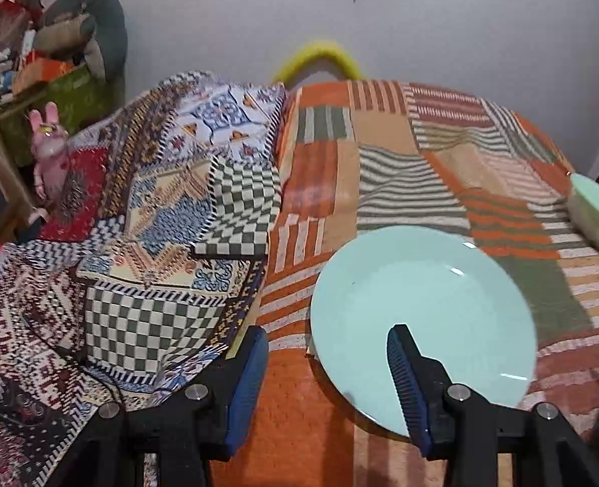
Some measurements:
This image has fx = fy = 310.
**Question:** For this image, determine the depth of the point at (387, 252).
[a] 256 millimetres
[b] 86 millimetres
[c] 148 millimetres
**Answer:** [a]

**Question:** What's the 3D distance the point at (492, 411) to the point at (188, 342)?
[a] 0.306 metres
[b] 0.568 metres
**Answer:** [a]

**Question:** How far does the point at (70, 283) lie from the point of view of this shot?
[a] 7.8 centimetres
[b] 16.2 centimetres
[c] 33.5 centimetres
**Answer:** [c]

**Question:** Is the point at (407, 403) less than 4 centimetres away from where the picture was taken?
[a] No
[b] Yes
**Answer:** [a]

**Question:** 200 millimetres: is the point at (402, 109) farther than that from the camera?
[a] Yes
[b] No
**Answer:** [a]

